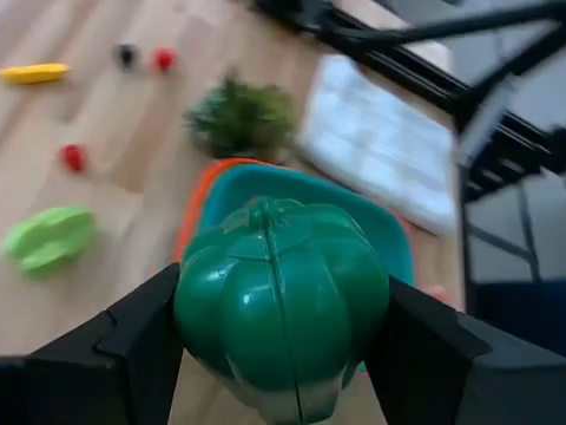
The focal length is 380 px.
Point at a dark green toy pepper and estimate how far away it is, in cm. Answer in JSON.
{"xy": [281, 293], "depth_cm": 7.3}
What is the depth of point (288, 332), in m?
0.07
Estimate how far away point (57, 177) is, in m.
0.37
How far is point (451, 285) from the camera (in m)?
0.53
